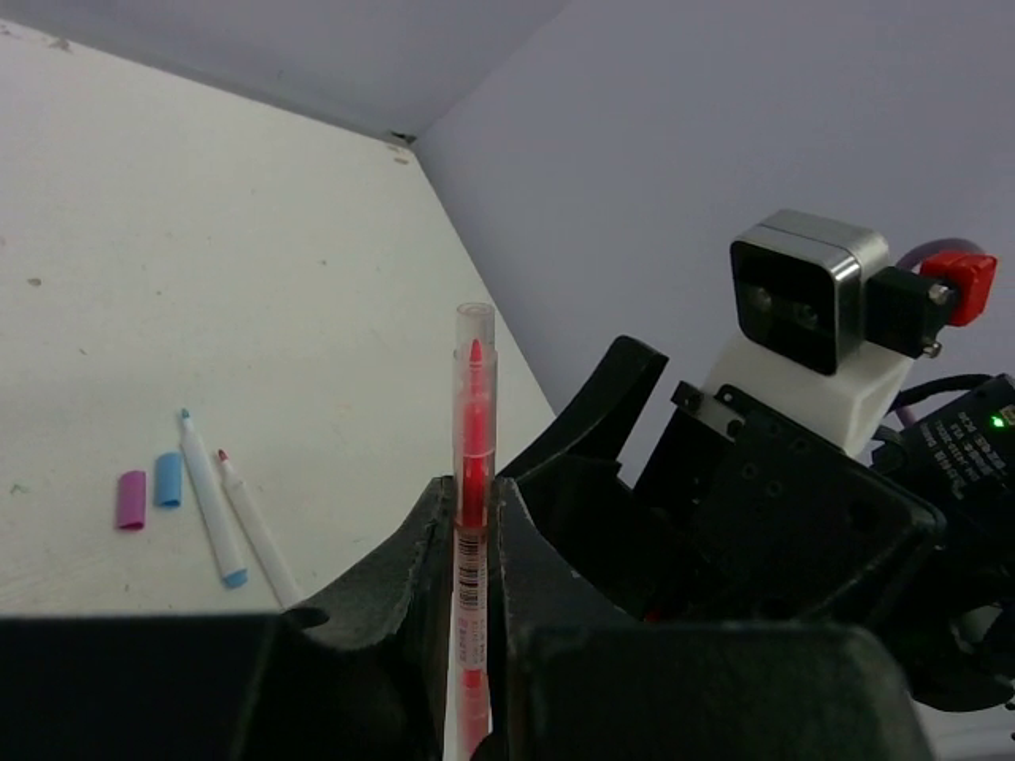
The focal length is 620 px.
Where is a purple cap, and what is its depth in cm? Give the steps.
Pixel: (132, 495)
Edges: (130, 471), (130, 530)
Size in the image = 530 - 471 = 59 px
Physical size ≈ 3.2 cm
Depth = focal length · physical size / size in the image = 620 · 3.2 / 59 = 33.6 cm
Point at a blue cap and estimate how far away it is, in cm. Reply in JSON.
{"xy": [170, 463], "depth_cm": 35.4}
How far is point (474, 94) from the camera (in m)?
0.85
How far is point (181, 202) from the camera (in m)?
0.46
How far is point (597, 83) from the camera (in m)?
0.78
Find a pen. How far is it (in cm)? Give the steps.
Pixel: (216, 519)
Edges: (181, 415), (237, 585)
Size in the image = √((237 - 181)² + (585 - 415)²) = 179 px
Physical size ≈ 11.1 cm
Depth = focal length · physical size / size in the image = 620 · 11.1 / 179 = 38.4 cm
